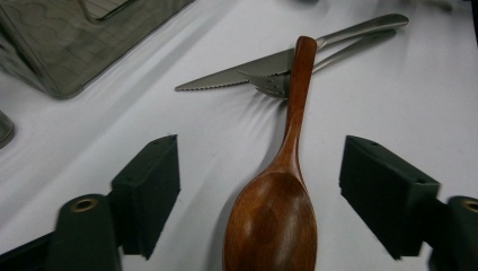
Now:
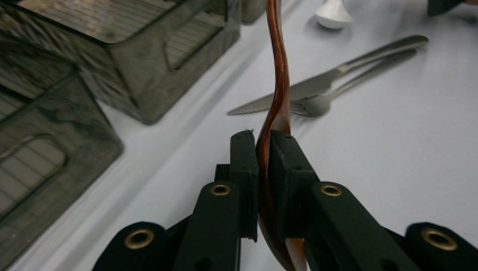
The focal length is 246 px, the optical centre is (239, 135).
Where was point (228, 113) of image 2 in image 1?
[176, 88]
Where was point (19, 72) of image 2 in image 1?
out of view
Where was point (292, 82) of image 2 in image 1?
[260, 56]
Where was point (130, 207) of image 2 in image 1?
[14, 220]
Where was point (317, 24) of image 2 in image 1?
out of view
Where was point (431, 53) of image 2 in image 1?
[411, 36]
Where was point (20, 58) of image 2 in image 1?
out of view
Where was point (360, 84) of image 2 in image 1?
[338, 62]
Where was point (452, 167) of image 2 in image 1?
[439, 162]
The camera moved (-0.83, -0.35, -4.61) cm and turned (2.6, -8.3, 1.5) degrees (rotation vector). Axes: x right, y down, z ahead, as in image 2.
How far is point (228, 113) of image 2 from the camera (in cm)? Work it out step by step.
Same point in image 1: (176, 88)
Lens distortion: small
Corrected for the turn = (176, 88) rotated by (-2.6, 8.3, -1.5) degrees = (212, 102)
Parallax in x = 212 - 228 = -16 px
Pixels from centre = 212 - 239 = -27 px
Depth = (focal length · move right - pixels from centre · move ahead) / parallax = (246 · (-0.83) - (-27) · (-4.61)) / (-16) = (-204.18 - 124.47) / (-16) = -328.65 / (-16) = 20.5 cm
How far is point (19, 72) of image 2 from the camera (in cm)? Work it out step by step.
Same point in image 1: out of view, so can't triangulate
Depth ≈ 18.7 cm
